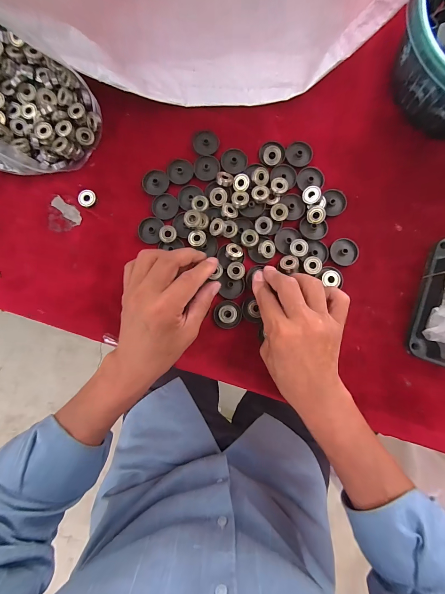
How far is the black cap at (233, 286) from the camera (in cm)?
32.8
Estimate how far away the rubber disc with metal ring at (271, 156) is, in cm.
33.9
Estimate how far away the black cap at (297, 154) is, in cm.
34.1
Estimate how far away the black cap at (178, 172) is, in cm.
34.2
